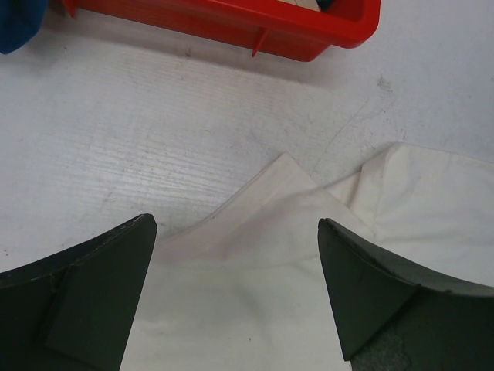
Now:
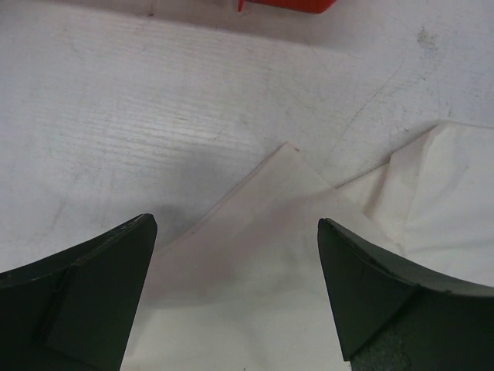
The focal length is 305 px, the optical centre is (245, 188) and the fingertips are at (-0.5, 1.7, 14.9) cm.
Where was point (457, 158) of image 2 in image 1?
[411, 170]
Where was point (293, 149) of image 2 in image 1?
[290, 157]
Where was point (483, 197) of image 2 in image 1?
[433, 201]
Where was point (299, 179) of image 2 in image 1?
[295, 180]
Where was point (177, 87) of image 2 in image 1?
[204, 107]
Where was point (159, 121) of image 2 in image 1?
[190, 132]
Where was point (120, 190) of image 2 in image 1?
[157, 182]
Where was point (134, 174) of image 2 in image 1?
[168, 170]
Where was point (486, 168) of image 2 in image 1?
[433, 179]
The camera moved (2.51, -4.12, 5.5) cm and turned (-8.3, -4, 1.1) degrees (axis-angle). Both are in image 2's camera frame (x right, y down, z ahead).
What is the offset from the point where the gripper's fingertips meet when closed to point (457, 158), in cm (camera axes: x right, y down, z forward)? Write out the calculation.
Same point in image 1: (411, 170)
Lens distortion: small
Corrected for the turn = (411, 170) rotated by (8.3, 4, -1.1) degrees = (443, 120)
Disparity in y = 120 − 158 = -38 px
Pixels from centre = 120 − 188 = -68 px
Depth = (focal length × move down − pixels from centre × move ahead) ÷ disparity = (305 × (-4.12) − (-68) × 5.5) ÷ (-38) = (-1256.6 − (-374)) ÷ (-38) = -882.6 ÷ (-38) = 23.2 cm
Right of the camera ≈ 16.4 cm
Down from the camera ≈ -2.3 cm
From the fingertips = (right, down, depth) − fingertips = (16.4, -2.3, 23.2) − (-0.5, 1.7, 14.9) = (16.9, -4.0, 8.3) cm
Between the fingers? no
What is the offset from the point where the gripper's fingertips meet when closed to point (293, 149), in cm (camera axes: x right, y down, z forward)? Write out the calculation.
Same point in image 1: (290, 157)
Lens distortion: small
Corrected for the turn = (290, 157) rotated by (8.3, 4, -1.1) degrees = (312, 110)
Disparity in y = 110 − 149 = -39 px
Pixels from centre = 110 − 188 = -78 px
Depth = (focal length × move down − pixels from centre × move ahead) ÷ disparity = (305 × (-4.12) − (-78) × 5.5) ÷ (-39) = (-1256.6 − (-429)) ÷ (-39) = -827.6 ÷ (-39) = 21.2 cm
Right of the camera = (x − centre x) × depth ÷ focal length = (293 − 245) × 21.2 ÷ 305 = 3.3 cm
Down from the camera = (y − centre y) × depth ÷ focal length = (149 − 188) × 21.2 ÷ 305 = -2.7 cm
From the fingertips = (right, down, depth) − fingertips = (3.3, -2.7, 21.2) − (-0.5, 1.7, 14.9) = (3.8, -4.4, 6.3) cm
Between the fingers? no
